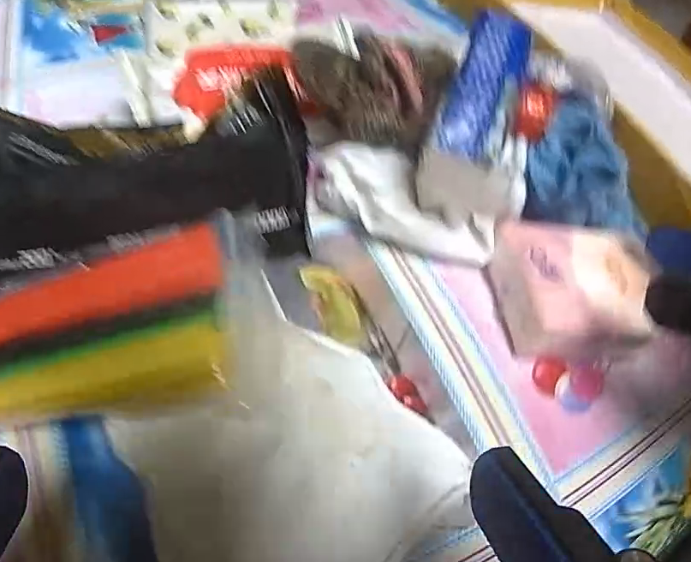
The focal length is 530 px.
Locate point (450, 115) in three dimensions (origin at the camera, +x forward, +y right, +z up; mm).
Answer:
(170, 37, 55)

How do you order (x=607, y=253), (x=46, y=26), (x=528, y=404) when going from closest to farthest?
(x=528, y=404)
(x=607, y=253)
(x=46, y=26)

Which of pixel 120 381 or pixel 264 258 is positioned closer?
pixel 120 381

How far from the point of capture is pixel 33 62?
253 mm

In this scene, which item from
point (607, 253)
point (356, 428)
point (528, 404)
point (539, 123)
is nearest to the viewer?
point (356, 428)

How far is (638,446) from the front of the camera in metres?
0.19

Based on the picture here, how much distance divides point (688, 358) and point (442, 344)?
0.15 metres

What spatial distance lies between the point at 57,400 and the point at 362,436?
0.291ft

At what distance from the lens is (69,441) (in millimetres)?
140

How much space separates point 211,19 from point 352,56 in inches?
2.94

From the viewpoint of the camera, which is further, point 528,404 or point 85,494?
point 528,404

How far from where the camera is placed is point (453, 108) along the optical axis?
170 millimetres

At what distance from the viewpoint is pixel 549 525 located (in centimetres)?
8.3

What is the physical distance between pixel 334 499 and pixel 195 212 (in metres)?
0.10

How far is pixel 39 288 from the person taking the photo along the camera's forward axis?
5.67 inches

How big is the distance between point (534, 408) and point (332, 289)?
9.1cm

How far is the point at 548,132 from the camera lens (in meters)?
0.24

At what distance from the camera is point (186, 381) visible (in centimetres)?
13.0

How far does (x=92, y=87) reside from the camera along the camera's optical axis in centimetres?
24.7

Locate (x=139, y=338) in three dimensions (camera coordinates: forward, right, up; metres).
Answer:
(0.133, -0.055, -0.016)

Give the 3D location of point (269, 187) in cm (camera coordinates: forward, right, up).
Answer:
(18.3, -2.6, 3.3)

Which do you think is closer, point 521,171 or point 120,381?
point 120,381

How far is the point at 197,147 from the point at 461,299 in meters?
0.12
